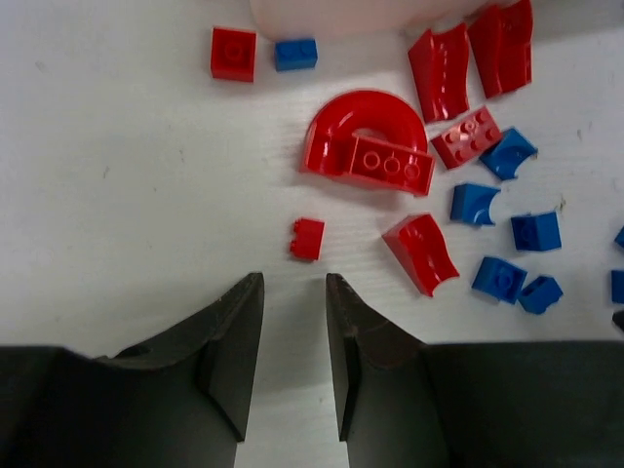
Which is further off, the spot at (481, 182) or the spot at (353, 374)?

the spot at (481, 182)

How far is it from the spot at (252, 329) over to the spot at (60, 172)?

about 9.4 cm

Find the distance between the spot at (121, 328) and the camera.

about 14.7 cm

